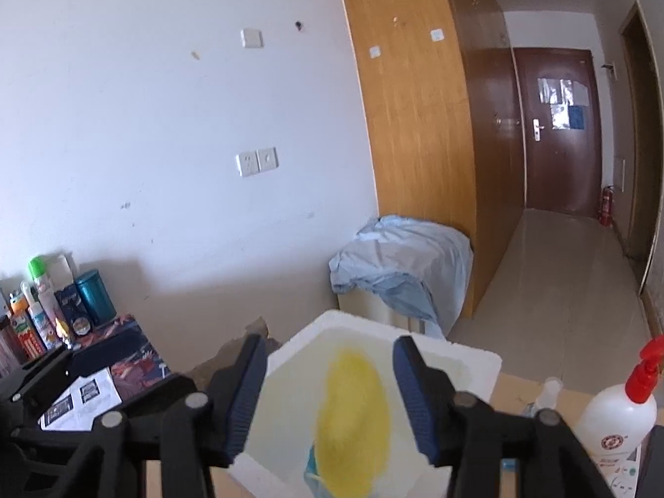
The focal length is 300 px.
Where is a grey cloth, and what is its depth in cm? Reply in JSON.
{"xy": [415, 265], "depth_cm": 124.0}
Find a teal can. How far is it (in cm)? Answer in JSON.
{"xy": [99, 305], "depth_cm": 67.2}
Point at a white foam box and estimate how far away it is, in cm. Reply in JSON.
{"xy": [291, 398], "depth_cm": 24.8}
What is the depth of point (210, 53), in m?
0.841
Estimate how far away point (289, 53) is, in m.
1.084
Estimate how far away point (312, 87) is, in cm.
122.4
